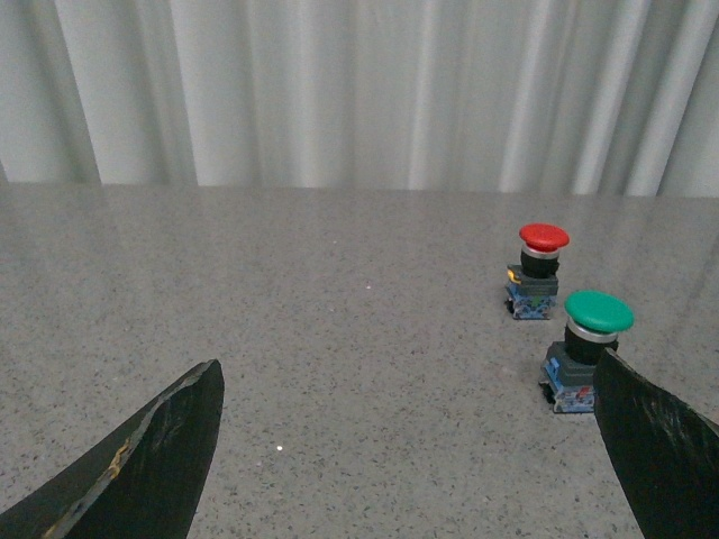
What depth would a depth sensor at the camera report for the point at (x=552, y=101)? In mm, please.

633 millimetres

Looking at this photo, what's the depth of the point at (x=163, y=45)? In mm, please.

617 millimetres

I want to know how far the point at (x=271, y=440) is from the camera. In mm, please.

269 millimetres

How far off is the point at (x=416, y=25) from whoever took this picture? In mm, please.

582 millimetres

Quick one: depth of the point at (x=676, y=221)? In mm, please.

573 millimetres

